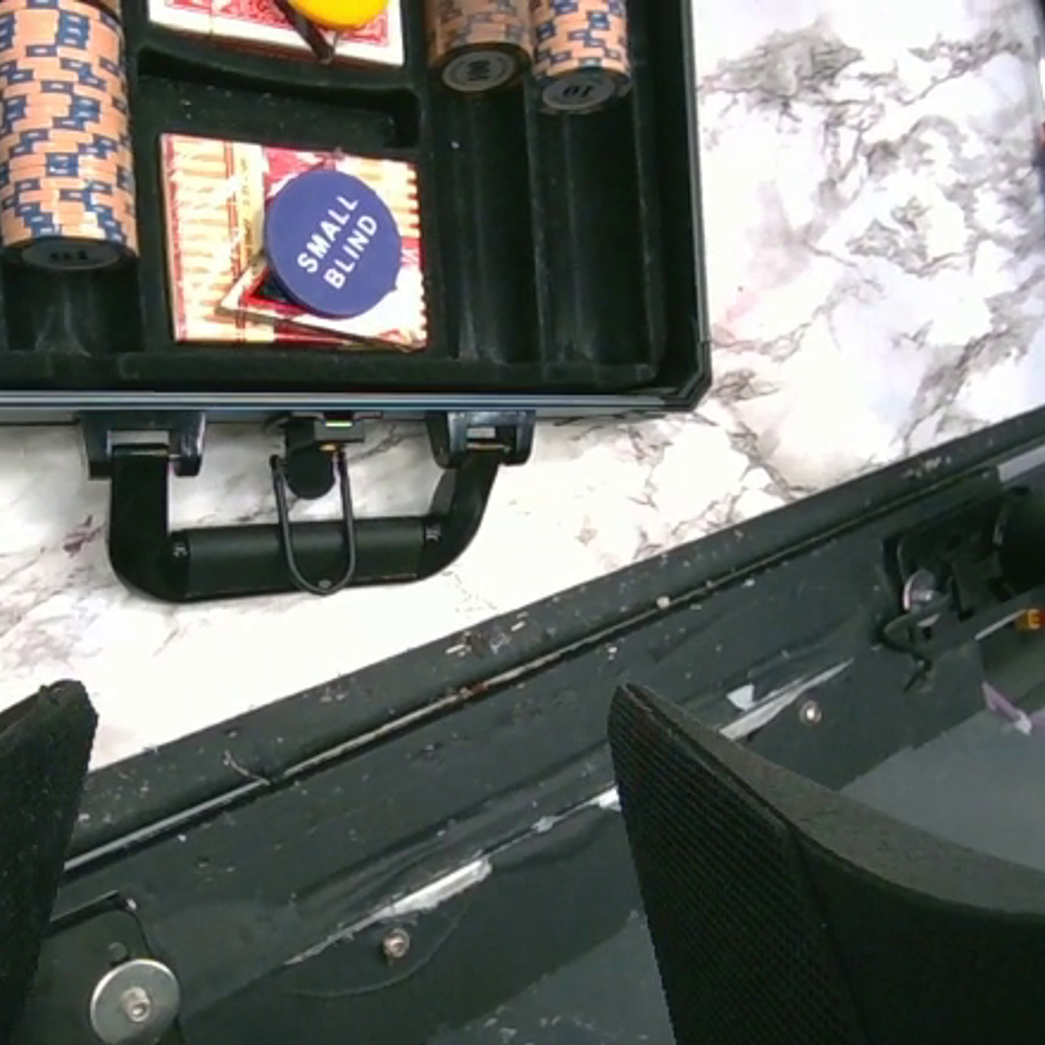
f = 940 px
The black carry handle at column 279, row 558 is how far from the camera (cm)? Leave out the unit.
31.9
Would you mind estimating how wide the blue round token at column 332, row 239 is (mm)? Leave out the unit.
46
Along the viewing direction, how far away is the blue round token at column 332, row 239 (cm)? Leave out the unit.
30.2
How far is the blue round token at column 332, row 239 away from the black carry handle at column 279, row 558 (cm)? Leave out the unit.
10.6
